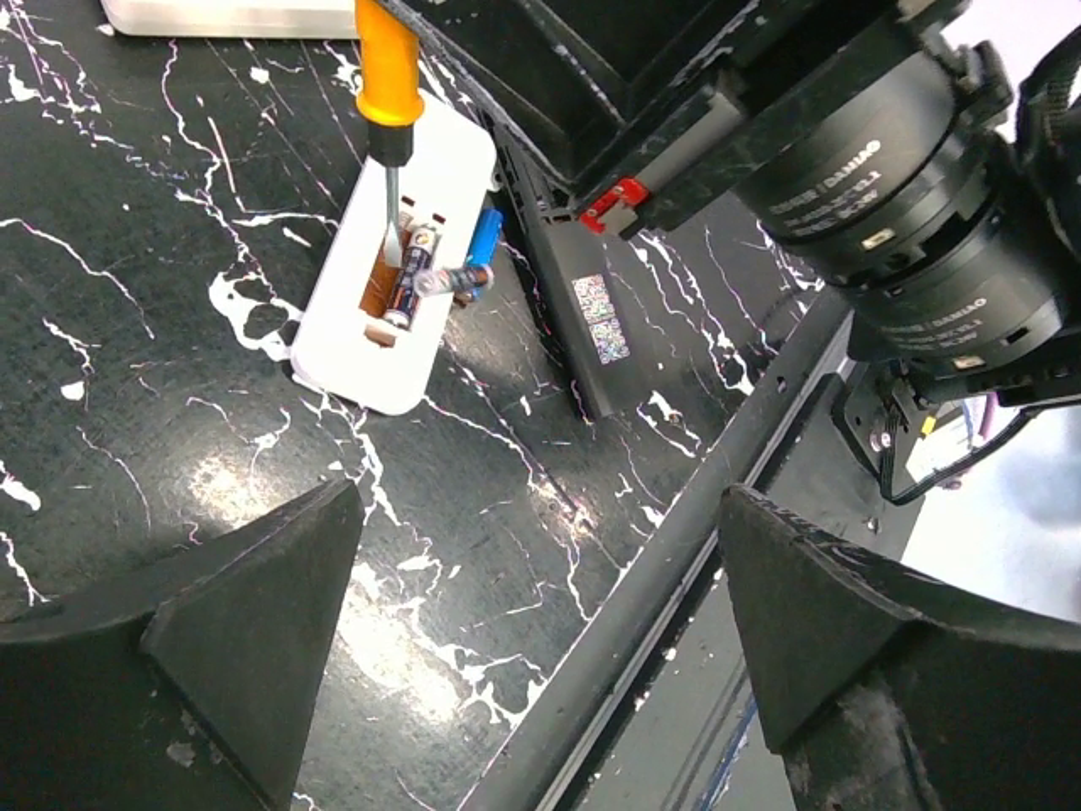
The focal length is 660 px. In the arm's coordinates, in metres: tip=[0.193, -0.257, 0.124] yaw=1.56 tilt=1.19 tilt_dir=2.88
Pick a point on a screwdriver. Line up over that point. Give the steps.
Screwdriver: pixel (392, 105)
Going straight down, the gripper lands at: (366, 527)
Offset right in the picture ≈ -0.031 m (measured in the arm's xy plane; from this camera angle, the point appears right of the landing spot)
Offset up in the picture ≈ 0.111 m
Picture right, in the arm's axes = (cos(yaw), sin(yaw)) = (cos(1.56), sin(1.56)) = (0.011, 1.000)
Picture up, in the arm's axes = (-sin(yaw), cos(yaw)) = (-1.000, 0.011)
Move = offset right × picture right + offset up × picture up = -0.031 × (0.011, 1.000) + 0.111 × (-1.000, 0.011) = (-0.111, -0.030) m
New position = tip + move = (0.193, -0.257) + (-0.111, -0.030) = (0.082, -0.287) m
Distance to move = √((-0.111)² + (-0.030)²) = 0.115 m
Already lined up (within 0.02 m)? 0.115 ≥ 0.02, so no
